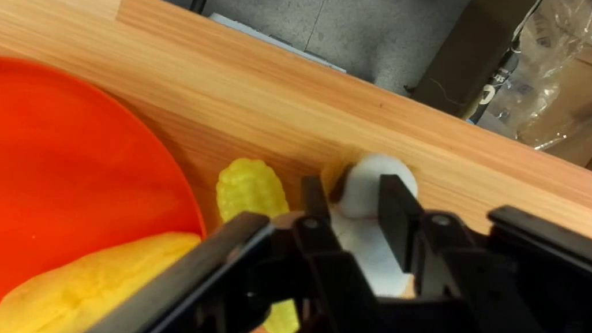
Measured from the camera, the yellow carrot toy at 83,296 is 19 cm away.
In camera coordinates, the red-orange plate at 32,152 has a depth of 20 cm.
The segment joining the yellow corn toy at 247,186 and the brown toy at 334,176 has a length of 4 cm.
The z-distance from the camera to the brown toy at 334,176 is 20 cm.
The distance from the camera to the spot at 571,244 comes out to 12 cm.
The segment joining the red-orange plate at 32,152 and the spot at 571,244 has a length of 22 cm.
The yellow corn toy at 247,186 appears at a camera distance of 18 cm.
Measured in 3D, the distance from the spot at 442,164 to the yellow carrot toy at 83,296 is 18 cm.
